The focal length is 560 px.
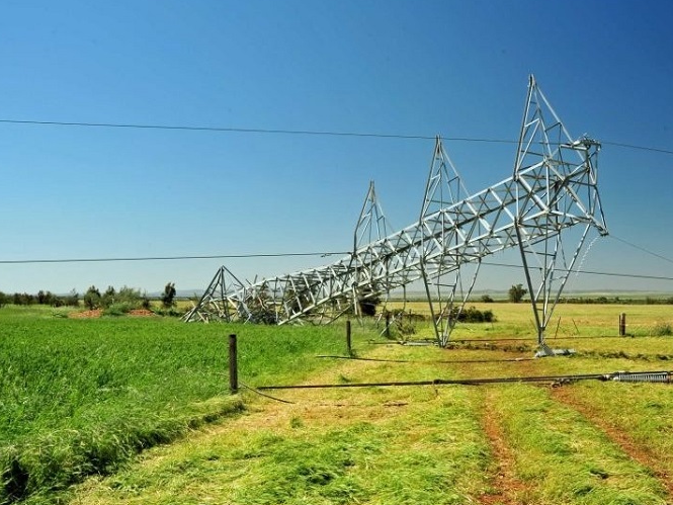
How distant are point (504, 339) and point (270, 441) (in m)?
23.7

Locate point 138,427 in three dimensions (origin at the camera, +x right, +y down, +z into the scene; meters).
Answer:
(-2.88, 2.55, 8.27)

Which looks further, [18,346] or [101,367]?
[18,346]

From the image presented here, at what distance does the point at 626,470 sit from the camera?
6388 millimetres

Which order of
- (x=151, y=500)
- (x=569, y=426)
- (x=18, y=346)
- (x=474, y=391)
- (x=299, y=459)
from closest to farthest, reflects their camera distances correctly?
(x=151, y=500) < (x=299, y=459) < (x=569, y=426) < (x=474, y=391) < (x=18, y=346)

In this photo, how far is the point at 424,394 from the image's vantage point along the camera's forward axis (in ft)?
39.4

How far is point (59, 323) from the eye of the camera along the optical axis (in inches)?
1410

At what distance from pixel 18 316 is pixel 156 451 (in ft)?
149

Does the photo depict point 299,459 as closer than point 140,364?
Yes

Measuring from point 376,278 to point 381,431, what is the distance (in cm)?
1991

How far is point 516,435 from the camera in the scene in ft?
28.0

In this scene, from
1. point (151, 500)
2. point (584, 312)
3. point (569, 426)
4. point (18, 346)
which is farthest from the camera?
point (584, 312)

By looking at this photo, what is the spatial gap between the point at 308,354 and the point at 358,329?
12.5 meters

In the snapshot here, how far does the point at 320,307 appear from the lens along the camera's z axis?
1404 inches

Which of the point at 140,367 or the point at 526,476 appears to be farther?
the point at 140,367

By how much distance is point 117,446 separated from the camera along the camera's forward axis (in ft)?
24.7

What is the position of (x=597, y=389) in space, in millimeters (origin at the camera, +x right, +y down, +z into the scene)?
(5865, 3073, 12200)

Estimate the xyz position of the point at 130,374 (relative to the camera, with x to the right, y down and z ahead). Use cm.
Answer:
(-476, 284, 1316)

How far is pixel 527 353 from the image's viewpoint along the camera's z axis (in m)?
21.5

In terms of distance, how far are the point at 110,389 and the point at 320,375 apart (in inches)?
243

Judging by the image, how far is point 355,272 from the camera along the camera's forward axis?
30.4 meters

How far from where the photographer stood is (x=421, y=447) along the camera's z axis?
7811 mm

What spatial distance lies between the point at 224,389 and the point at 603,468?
8.04 metres
